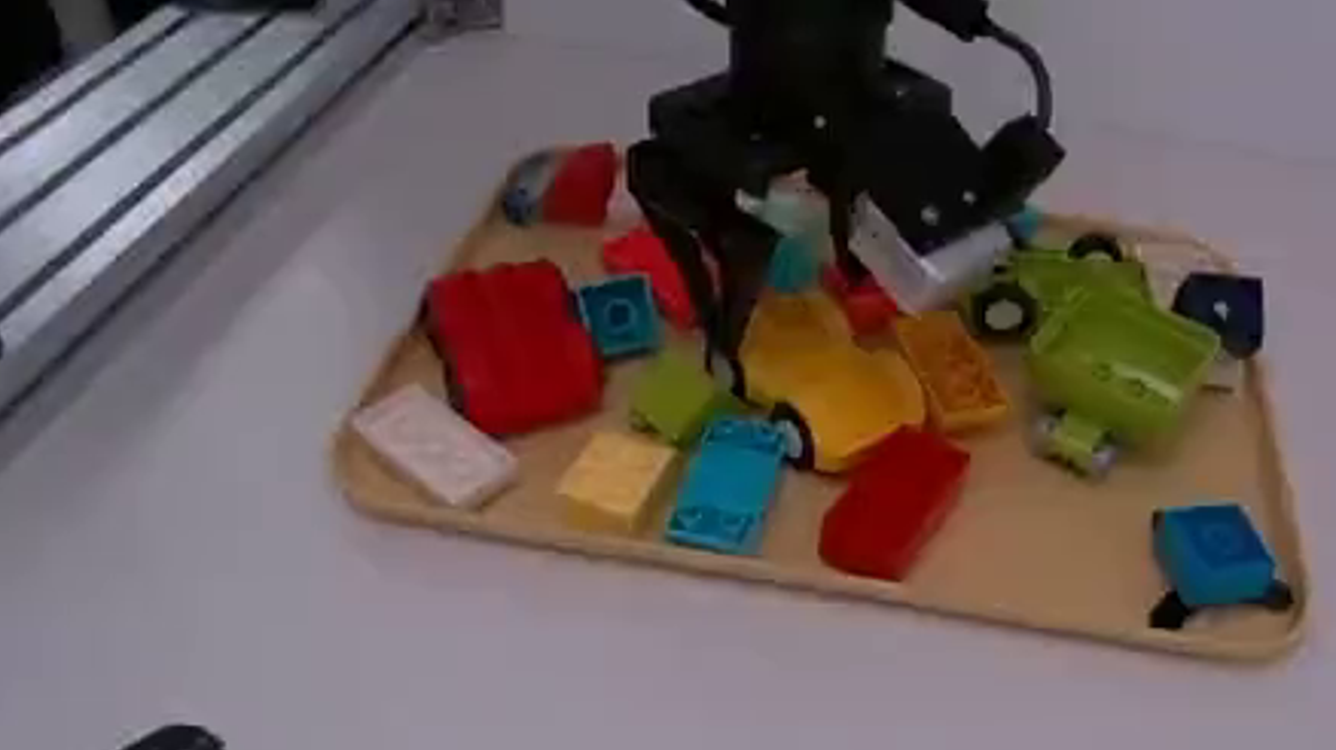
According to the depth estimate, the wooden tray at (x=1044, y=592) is 44.8 centimetres from the camera.
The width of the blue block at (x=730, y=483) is 3.6 centimetres.
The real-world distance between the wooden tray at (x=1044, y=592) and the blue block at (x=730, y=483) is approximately 12.5 centimetres.
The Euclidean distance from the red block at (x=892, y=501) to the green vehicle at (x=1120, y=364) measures 12.2 centimetres.
